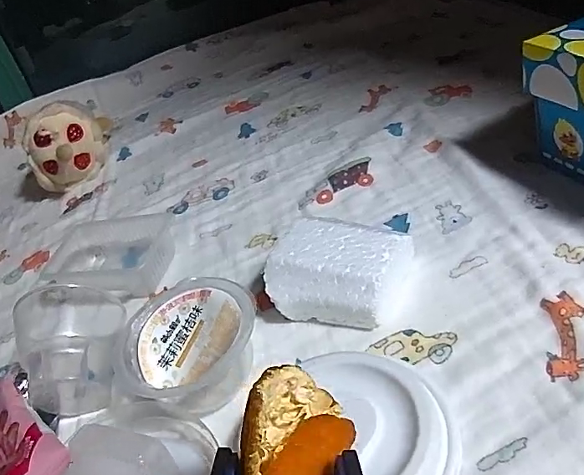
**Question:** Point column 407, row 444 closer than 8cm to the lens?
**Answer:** nope

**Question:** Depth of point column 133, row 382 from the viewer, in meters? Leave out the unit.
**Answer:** 0.225

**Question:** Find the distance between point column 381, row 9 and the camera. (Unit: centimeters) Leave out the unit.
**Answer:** 62.8

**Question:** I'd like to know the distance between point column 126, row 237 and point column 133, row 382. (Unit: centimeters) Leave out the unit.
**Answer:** 16.3

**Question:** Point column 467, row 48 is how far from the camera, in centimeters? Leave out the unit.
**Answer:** 48.7

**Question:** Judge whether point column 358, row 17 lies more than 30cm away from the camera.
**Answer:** yep

